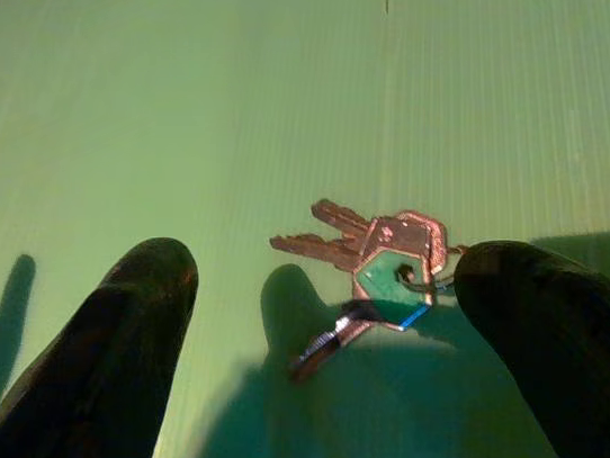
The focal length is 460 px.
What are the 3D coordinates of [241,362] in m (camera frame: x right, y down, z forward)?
(-0.019, 0.040, 0.134)

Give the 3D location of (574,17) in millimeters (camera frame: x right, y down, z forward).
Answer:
(75, -59, 126)

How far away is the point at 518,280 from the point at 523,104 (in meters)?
0.065

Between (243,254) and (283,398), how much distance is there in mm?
46

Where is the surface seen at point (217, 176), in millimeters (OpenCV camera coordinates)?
(-31, -19, 163)

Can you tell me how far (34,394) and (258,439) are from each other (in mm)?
78

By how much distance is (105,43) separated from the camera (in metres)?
0.238

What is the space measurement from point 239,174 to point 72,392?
0.355 ft

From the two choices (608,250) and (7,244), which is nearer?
(608,250)

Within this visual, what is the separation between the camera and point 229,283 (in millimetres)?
146

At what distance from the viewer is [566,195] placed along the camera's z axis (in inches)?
4.54

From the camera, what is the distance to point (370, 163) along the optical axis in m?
0.138

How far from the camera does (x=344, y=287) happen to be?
12.9 centimetres

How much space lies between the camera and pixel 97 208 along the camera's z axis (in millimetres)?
186

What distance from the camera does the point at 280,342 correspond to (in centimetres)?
13.1

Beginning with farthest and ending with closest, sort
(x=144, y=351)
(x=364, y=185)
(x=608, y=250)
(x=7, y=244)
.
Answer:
1. (x=7, y=244)
2. (x=364, y=185)
3. (x=608, y=250)
4. (x=144, y=351)

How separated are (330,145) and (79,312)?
0.096m

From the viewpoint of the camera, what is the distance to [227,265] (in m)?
0.148

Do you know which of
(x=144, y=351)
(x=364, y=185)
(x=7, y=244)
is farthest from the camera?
(x=7, y=244)

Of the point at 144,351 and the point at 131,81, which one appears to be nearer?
the point at 144,351

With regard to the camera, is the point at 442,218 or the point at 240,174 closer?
the point at 442,218

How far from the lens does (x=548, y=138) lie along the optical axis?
12.1cm

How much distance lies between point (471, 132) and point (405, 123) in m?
0.019
